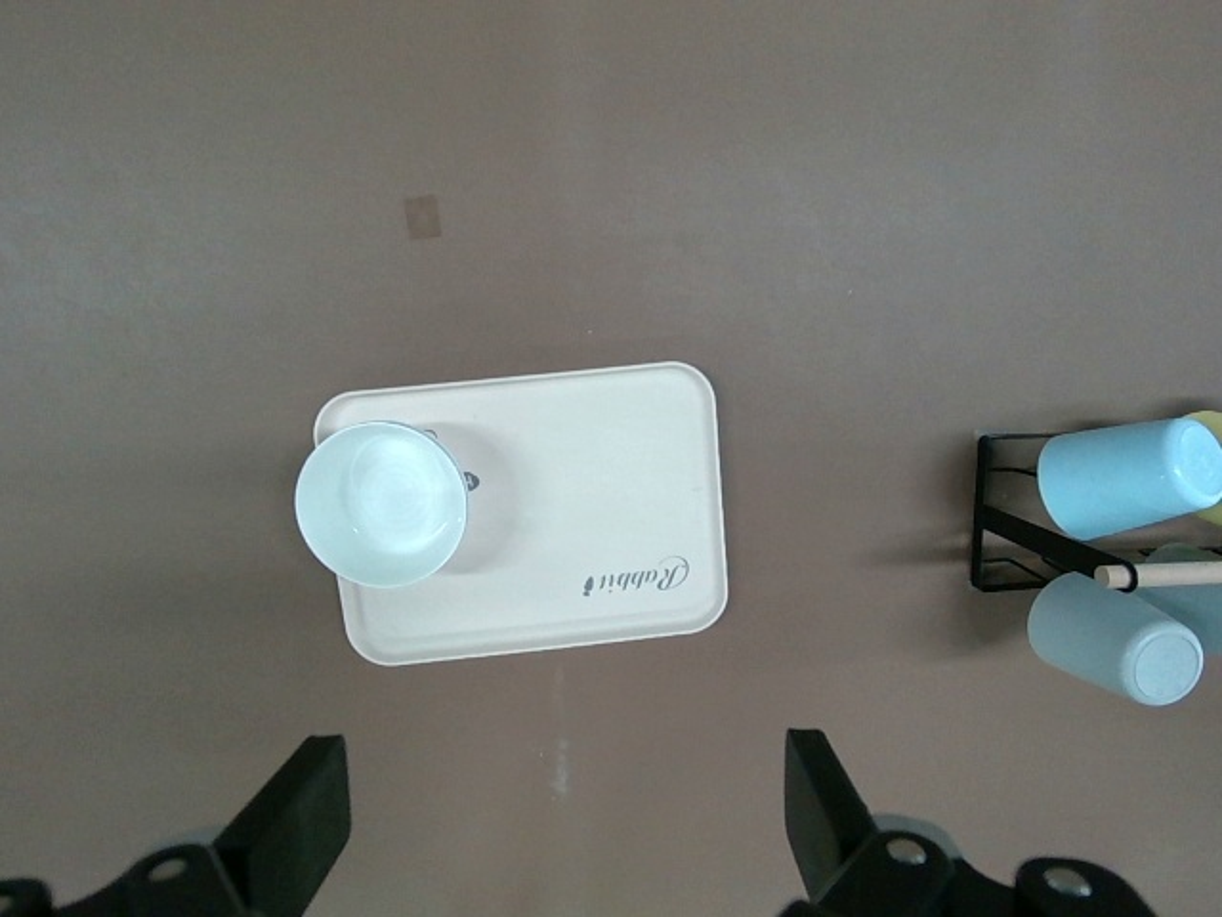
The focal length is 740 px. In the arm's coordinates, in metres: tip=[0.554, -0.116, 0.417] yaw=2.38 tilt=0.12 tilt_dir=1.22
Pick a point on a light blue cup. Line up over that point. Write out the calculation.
Light blue cup: at (1125, 480)
Going straight down, the gripper lands at: (577, 442)
Offset right in the image ≈ 0.343 m
Offset up in the image ≈ -0.012 m
Image right, in the arm's axes = (cos(yaw), sin(yaw)) = (cos(2.38), sin(2.38)) = (-0.724, 0.690)
Image up, in the arm's axes = (-sin(yaw), cos(yaw)) = (-0.690, -0.724)
Move = offset right * image right + offset up * image up = 0.343 * (-0.724, 0.690) + (-0.012) * (-0.690, -0.724) = (-0.240, 0.245) m
Target = tip + move = (0.554, -0.116) + (-0.240, 0.245) = (0.314, 0.129) m
Length of the move = sqrt((-0.240)^2 + 0.245^2) = 0.343 m
Lined up already (within 0.02 m)? 0.343 >= 0.02, so no
